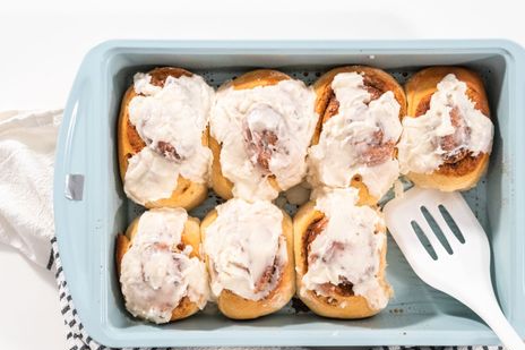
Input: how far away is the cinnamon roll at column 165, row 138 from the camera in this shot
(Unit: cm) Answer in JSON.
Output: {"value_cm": 97}
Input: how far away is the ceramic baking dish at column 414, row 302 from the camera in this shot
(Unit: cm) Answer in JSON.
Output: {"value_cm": 104}
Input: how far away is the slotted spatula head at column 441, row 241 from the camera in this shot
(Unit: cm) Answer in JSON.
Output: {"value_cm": 103}
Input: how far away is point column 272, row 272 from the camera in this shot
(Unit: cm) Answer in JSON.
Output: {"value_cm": 97}
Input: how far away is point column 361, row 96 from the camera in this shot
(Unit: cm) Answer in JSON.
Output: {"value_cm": 98}
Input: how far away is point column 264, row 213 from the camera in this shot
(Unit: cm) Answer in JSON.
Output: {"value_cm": 98}
